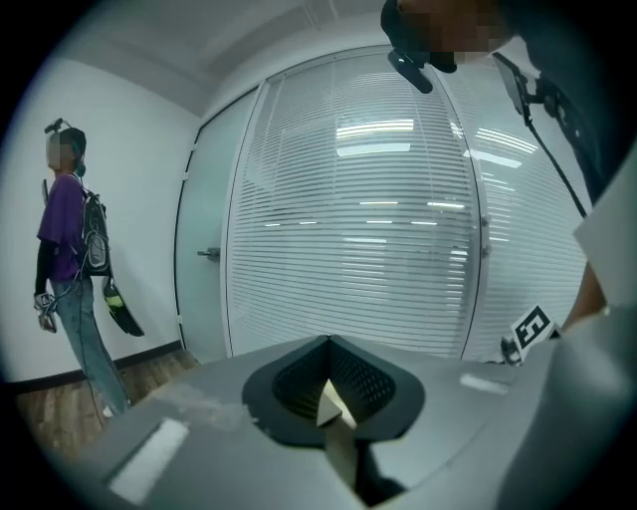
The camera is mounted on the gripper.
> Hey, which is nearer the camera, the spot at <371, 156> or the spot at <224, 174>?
the spot at <371, 156>
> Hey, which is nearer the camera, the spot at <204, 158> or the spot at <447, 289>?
the spot at <447, 289>
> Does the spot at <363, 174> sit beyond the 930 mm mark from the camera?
no
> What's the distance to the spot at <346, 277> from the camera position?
approx. 517 mm
